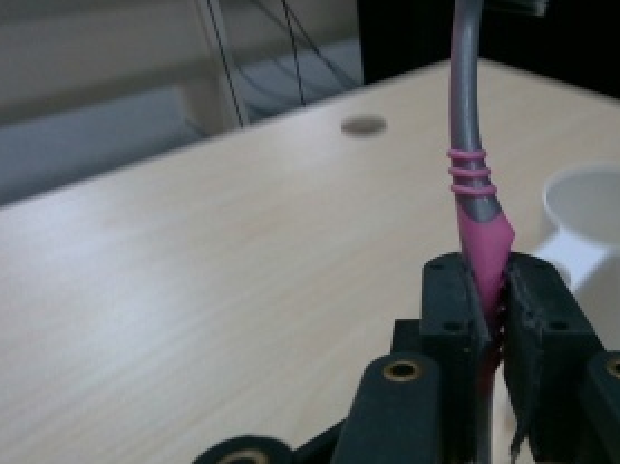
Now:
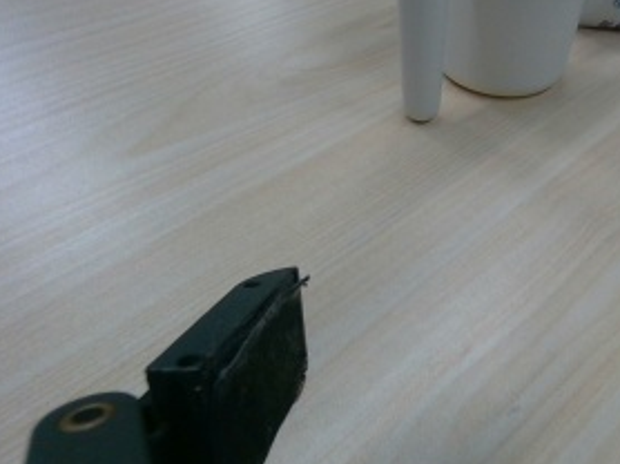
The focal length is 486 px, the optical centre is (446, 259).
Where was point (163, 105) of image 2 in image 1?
[288, 406]
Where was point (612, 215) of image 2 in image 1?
out of view
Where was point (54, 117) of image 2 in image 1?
[196, 424]
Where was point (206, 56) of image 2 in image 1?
[320, 338]
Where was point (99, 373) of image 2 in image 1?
out of view
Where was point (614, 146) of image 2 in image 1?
out of view
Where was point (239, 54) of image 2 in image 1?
[349, 335]
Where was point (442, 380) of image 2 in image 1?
out of view
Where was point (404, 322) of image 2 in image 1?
out of view
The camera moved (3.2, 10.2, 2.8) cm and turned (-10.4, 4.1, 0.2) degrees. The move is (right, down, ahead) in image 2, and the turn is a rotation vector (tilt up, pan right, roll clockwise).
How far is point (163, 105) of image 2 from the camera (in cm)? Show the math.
In image 1: (288, 406)
Lens distortion: small
Corrected for the turn = (288, 406) rotated by (10.4, -4.1, -0.2) degrees = (256, 317)
Shift in y = 317 - 105 = 212 px
Pixels from centre = 317 - 259 = 58 px
Depth = (focal length × move down - pixels from centre × move ahead) / shift = (486 × 10.2 - 58 × 2.8) / 212 = (4957.2 - 162.4) / 212 = 4794.8 / 212 = 22.6 cm
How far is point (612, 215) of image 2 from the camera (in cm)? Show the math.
In image 1: out of view, so can't triangulate
Depth by eye ≈ 19.7 cm
